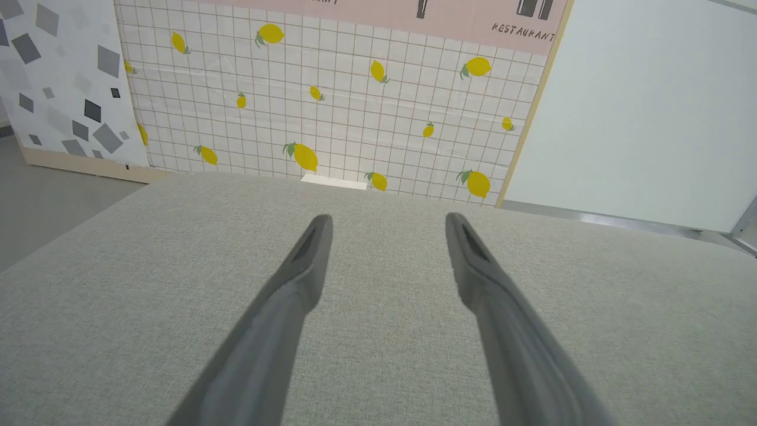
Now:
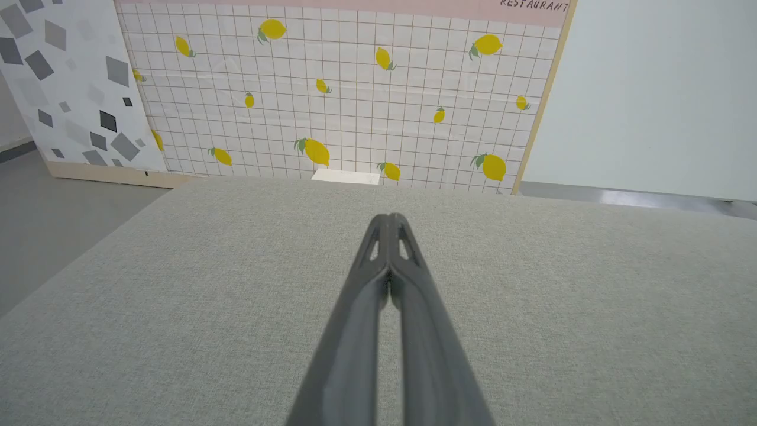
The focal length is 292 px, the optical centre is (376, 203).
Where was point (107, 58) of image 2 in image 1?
[99, 47]
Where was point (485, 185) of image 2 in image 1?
[469, 201]
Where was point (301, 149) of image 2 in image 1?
[290, 153]
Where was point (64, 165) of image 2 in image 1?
[41, 153]
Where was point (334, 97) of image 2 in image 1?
[327, 105]
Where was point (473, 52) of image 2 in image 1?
[464, 72]
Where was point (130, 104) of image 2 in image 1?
[118, 95]
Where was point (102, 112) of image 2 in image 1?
[87, 101]
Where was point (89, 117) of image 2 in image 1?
[73, 105]
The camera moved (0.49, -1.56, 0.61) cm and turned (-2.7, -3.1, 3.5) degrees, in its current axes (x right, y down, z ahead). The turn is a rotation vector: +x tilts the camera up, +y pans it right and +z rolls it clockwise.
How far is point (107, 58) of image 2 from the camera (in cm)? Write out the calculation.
Match in image 1: (99, 47)
Lens distortion: too large to triangulate
Estimated depth: about 86.6 cm
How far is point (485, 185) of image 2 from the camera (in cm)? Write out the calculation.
Match in image 1: (469, 201)
Lens distortion: small
Without the rotation = (469, 201) rotated by (2.7, 3.1, -3.5) degrees = (486, 181)
Parallax in y = 181 - 185 = -4 px, too small to triangulate
Estimated depth: about 99.1 cm
